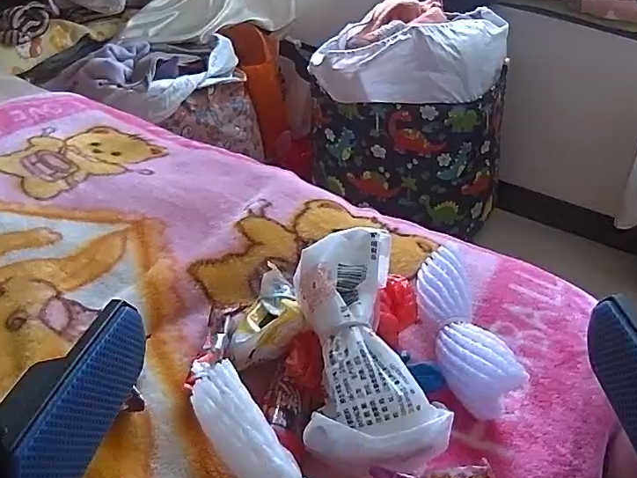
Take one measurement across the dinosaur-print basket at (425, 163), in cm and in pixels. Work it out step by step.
True span ≈ 49.9 cm
Edges: (313, 142), (498, 153)
Apparent span = √((498 - 313)² + (153 - 142)²) = 185 px
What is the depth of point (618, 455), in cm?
31.3
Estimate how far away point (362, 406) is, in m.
0.26
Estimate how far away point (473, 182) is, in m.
1.39
